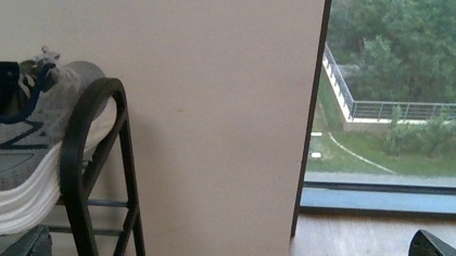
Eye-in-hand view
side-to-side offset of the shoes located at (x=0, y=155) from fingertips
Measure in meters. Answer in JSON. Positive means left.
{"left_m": 0.166}
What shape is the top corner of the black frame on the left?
Rounded, like a bend
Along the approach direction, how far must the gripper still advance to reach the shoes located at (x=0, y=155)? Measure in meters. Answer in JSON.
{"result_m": 0.220}
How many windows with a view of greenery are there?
There is one window with a view of greenery.
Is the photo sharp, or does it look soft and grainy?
It looks somewhat soft and grainy.
